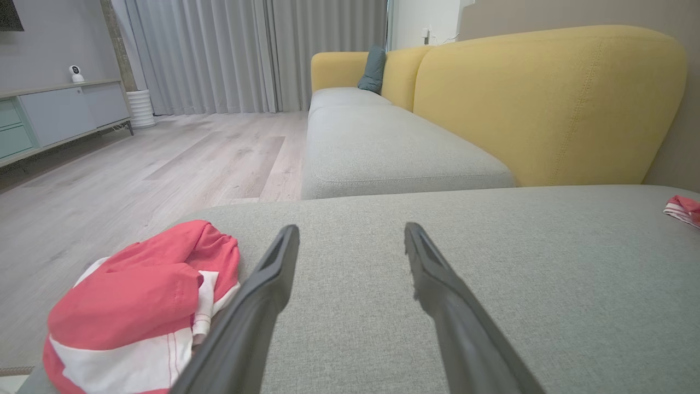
What's the depth to the spot at (368, 162)? Reply in plain English.
About 699 mm.

what is distance between the spot at (70, 44) and the spot at (271, 264)
Reply in plain English.
Just about 3509 mm.

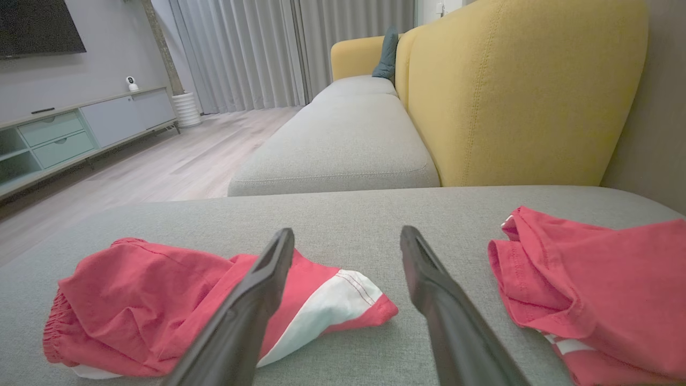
What's the depth to the spot at (276, 41)? Reply in plain English.
About 3339 mm.

what is distance between the spot at (112, 264) and the spot at (275, 45)
Reply in plain English.
Just about 3914 mm.

